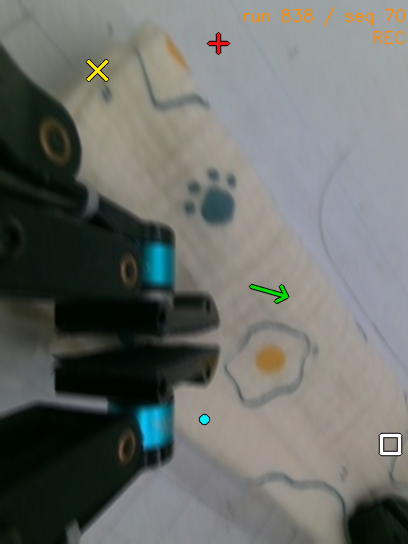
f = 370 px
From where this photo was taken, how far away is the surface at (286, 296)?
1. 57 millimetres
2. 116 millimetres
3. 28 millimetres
2.
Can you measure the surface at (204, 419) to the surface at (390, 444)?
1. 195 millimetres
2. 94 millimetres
2.
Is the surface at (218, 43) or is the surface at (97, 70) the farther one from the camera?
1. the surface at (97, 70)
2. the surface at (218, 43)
2.
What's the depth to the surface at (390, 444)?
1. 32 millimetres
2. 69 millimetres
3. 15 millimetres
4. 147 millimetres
4.
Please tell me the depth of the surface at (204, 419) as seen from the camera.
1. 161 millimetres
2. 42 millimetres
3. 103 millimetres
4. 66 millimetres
3.
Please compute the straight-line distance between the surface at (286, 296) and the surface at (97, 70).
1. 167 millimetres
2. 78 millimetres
2.
